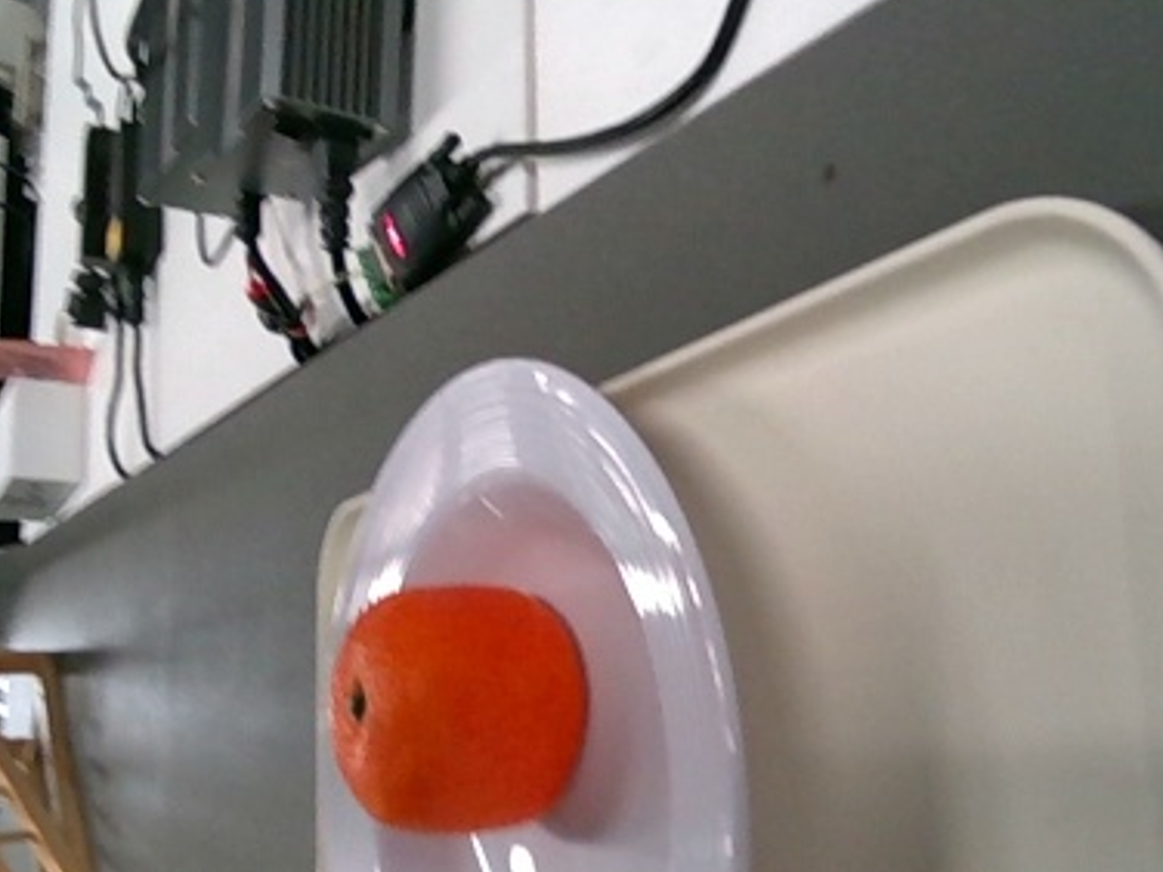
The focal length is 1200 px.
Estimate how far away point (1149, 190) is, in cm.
20.4
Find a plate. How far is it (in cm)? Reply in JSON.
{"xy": [542, 453], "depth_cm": 31.0}
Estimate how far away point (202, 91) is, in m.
0.552
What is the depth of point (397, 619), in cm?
30.6
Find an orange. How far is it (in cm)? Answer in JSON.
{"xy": [459, 706], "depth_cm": 29.8}
